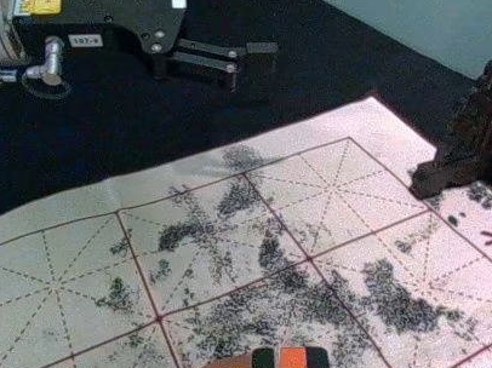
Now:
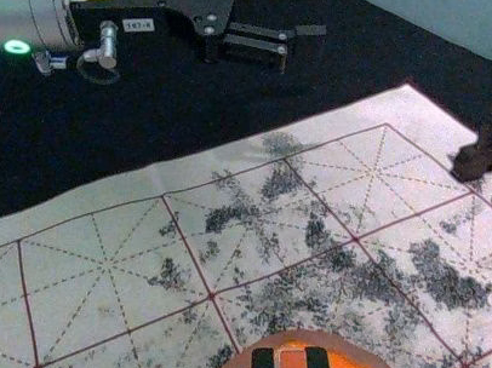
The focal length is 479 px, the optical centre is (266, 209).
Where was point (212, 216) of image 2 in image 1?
[166, 233]
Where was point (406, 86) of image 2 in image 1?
[370, 98]
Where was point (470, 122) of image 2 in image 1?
[432, 137]
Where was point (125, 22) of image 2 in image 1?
[71, 37]
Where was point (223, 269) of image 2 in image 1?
[173, 290]
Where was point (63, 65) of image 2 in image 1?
[13, 79]
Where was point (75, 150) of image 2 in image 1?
[31, 163]
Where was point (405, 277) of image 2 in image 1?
[356, 299]
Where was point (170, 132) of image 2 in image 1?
[130, 144]
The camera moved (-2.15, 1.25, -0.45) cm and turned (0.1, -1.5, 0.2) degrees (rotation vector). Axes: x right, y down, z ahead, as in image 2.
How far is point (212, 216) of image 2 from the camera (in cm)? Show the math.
Match in image 1: (166, 233)
Lens distortion: small
Corrected for the turn = (166, 233) rotated by (-0.1, 1.5, -0.2) degrees = (179, 234)
Parallax in x = 179 - 212 = -33 px
Pixels from centre = 179 - 266 = -87 px
Depth = (focal length · move right - pixels from centre · move ahead) / parallax = (479 · (-2.15) - (-87) · (-0.45)) / (-33) = (-1029.85 - 39.15) / (-33) = -1069 / (-33) = 32.4 cm
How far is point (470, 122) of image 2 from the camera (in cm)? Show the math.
Match in image 1: (432, 137)
Lens distortion: small
Corrected for the turn = (432, 137) rotated by (-0.1, 1.5, -0.2) degrees = (446, 137)
Parallax in x = 446 - 470 = -24 px
Pixels from centre = 446 - 266 = 180 px
Depth = (focal length · move right - pixels from centre · move ahead) / parallax = (479 · (-2.15) - 180 · (-0.45)) / (-24) = (-1029.85 - (-81)) / (-24) = -948.85 / (-24) = 39.5 cm
